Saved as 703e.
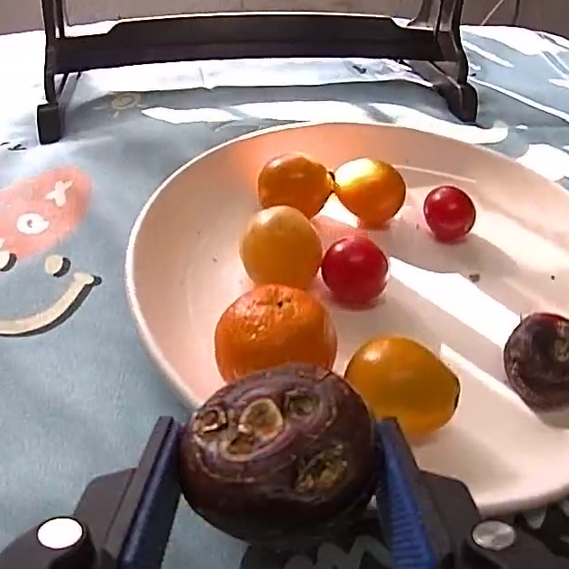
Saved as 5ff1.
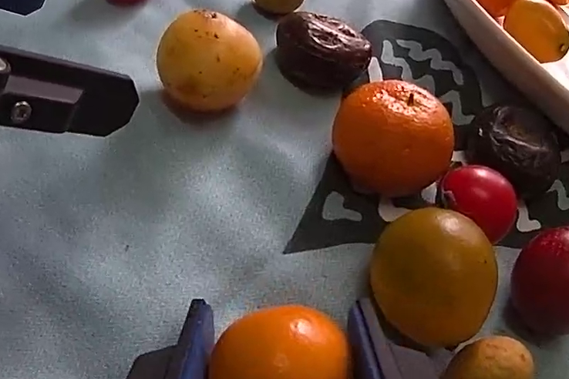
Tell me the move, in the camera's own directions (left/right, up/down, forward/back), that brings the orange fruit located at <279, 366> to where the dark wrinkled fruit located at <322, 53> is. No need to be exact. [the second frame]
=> 2 centimeters right / 9 centimeters up / 9 centimeters forward
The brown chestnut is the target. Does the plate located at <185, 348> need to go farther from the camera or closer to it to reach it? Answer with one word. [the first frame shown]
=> Closer
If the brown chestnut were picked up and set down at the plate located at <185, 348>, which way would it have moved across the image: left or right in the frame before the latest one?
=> Left
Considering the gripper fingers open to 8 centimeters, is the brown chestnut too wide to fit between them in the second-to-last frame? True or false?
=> False
